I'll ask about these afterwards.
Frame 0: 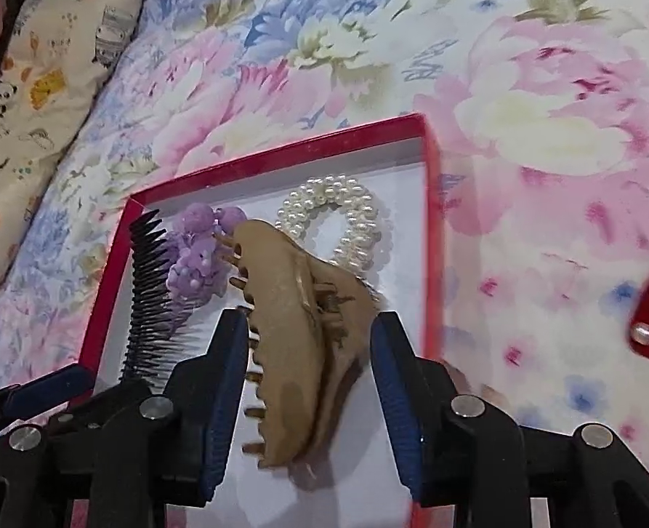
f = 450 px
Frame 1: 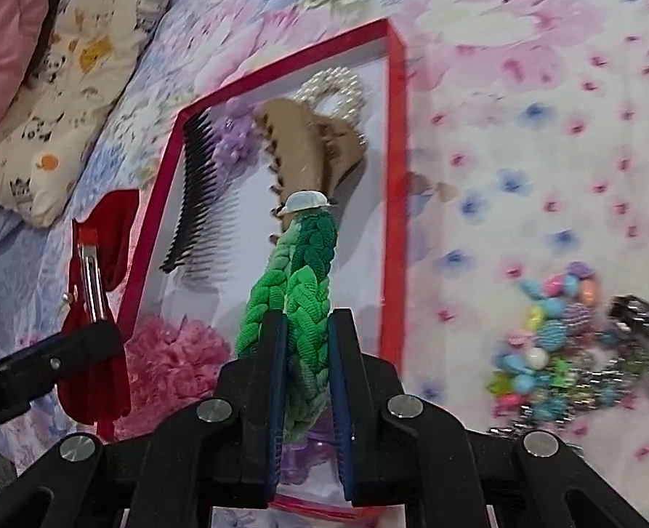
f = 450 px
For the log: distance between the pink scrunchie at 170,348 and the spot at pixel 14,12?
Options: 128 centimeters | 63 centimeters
63 centimeters
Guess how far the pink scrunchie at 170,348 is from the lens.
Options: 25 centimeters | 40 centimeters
25 centimeters
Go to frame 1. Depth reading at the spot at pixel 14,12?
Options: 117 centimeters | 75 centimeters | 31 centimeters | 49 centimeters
49 centimeters
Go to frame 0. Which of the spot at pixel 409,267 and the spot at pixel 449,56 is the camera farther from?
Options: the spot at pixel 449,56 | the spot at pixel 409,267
the spot at pixel 449,56
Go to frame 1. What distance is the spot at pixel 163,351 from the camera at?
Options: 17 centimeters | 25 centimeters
25 centimeters
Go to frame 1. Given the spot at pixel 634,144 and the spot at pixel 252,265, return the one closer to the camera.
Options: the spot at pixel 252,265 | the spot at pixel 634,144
the spot at pixel 634,144
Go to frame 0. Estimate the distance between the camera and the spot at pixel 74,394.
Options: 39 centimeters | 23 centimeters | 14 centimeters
23 centimeters
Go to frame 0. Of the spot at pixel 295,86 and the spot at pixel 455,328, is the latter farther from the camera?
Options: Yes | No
No
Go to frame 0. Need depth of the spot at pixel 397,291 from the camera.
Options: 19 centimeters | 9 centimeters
19 centimeters
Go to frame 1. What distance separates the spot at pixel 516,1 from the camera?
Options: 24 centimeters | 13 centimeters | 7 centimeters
24 centimeters
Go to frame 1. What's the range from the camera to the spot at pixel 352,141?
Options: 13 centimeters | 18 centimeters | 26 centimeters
26 centimeters
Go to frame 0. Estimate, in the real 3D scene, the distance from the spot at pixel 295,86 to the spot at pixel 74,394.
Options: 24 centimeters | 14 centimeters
24 centimeters
